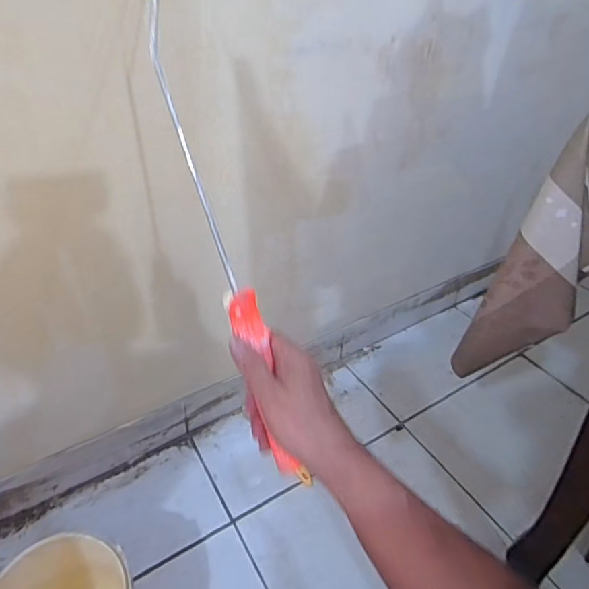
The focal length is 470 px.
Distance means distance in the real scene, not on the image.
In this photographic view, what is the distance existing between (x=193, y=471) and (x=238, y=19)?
0.822 m

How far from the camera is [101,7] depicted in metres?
0.486

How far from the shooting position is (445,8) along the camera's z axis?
0.800 metres

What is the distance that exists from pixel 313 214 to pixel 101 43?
0.487 meters

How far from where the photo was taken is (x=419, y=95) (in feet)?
2.924

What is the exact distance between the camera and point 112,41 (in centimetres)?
51.5

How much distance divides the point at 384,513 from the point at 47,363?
22.68 inches

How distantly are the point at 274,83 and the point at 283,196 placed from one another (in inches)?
8.07

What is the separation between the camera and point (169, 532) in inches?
34.48

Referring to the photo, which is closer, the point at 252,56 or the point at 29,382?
the point at 252,56

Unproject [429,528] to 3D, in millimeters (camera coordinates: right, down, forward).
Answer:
(96, 166, 395)

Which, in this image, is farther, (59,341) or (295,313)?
(295,313)

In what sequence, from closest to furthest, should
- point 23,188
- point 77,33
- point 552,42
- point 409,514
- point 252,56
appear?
point 409,514
point 77,33
point 23,188
point 252,56
point 552,42

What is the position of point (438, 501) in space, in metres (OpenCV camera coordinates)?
(0.254, 0.363, 0.969)

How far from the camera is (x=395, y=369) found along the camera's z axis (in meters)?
1.270

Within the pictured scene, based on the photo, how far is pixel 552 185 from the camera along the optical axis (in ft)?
1.487

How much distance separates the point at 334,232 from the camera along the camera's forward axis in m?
0.955

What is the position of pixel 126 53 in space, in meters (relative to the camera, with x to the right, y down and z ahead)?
(-0.210, -0.300, 0.531)

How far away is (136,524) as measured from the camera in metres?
0.880

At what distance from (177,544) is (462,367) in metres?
0.588

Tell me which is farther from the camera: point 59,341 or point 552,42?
point 552,42

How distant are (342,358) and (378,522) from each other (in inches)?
33.95

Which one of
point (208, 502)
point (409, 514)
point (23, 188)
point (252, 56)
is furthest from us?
point (208, 502)
